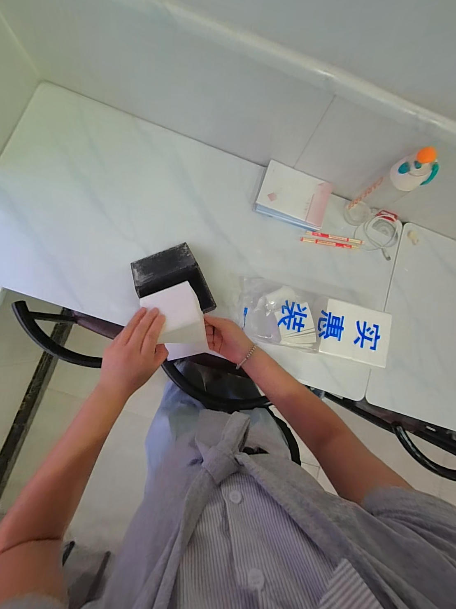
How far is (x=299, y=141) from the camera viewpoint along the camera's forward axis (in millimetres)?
639

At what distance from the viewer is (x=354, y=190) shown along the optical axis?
2.331 ft

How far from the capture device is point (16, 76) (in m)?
0.603

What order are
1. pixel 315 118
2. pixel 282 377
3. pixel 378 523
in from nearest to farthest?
pixel 378 523
pixel 282 377
pixel 315 118

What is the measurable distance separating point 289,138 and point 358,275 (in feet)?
1.464

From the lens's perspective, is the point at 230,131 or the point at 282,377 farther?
the point at 230,131

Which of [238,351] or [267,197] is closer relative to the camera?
[238,351]

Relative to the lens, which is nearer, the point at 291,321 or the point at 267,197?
the point at 291,321

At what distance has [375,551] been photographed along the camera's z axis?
0.603 feet

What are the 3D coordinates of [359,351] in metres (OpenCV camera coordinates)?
(0.339, 0.120, 0.600)

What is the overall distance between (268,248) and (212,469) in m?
0.581

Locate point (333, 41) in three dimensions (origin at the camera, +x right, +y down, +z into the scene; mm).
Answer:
(241, -596, 529)

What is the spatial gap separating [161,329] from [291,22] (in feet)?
2.508

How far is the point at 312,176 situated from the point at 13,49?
0.832 metres

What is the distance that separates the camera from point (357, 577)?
15.4 cm

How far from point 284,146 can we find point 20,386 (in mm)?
1425

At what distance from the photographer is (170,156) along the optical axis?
0.687 m

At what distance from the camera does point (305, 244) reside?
0.711 m

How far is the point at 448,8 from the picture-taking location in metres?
0.392

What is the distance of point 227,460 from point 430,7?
0.795m

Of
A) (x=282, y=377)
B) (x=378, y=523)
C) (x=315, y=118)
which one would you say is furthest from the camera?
(x=315, y=118)

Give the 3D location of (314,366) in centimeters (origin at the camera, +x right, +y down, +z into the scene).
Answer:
(25.2, 17.9, 67.7)

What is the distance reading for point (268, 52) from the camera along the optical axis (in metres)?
0.549
